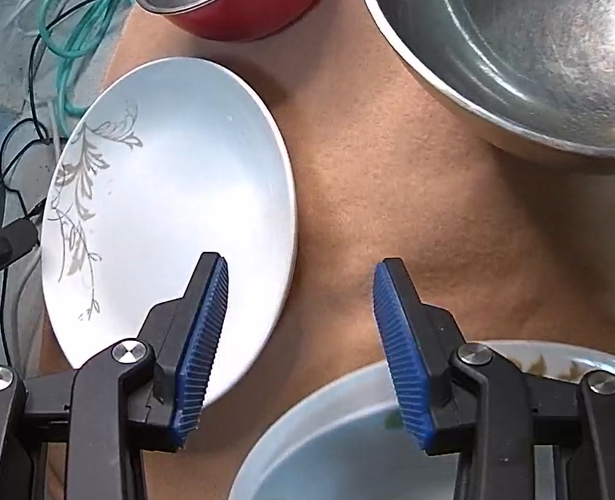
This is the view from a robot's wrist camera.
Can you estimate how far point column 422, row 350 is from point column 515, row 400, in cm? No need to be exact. Around 2 centimetres.
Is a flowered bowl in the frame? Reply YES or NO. YES.
